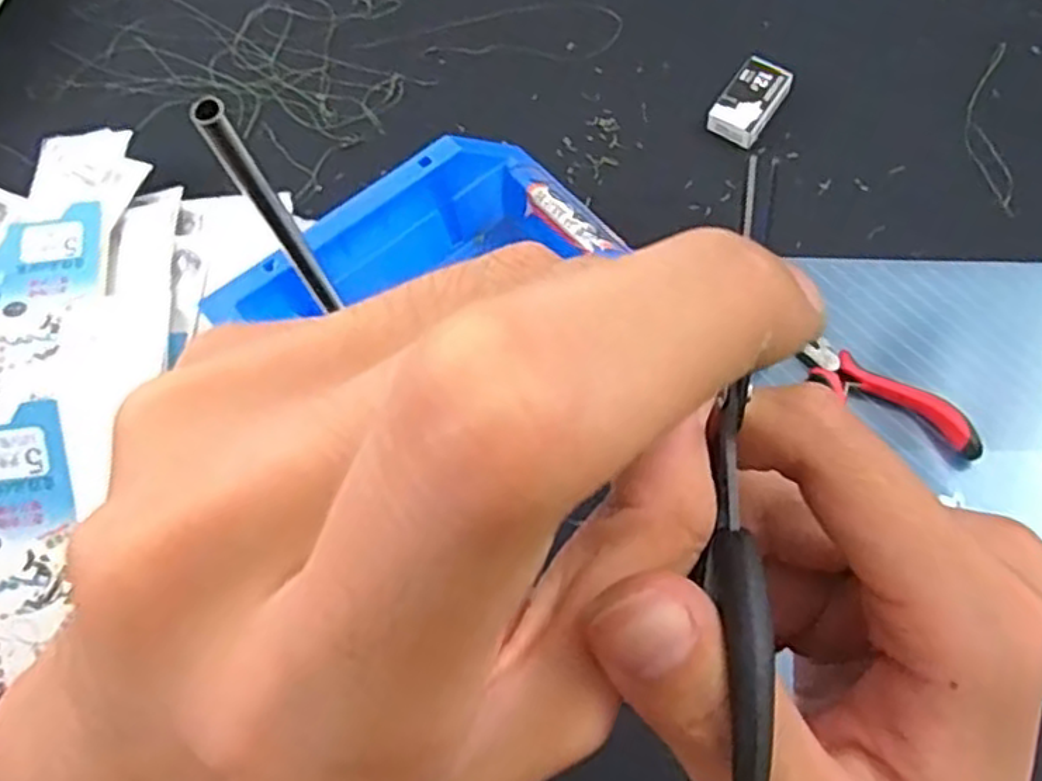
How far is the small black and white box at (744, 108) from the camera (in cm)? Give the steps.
Opposite edges: (774, 63), (724, 140)
True size: about 5.9 cm
Size in pixels = sqrt((774 - 724)^2 + (140 - 63)^2) = 92 px
Focal length: about 840 px
Depth = focal length * true size / size in pixels = 840 * 5.9 / 92 = 53.9 cm
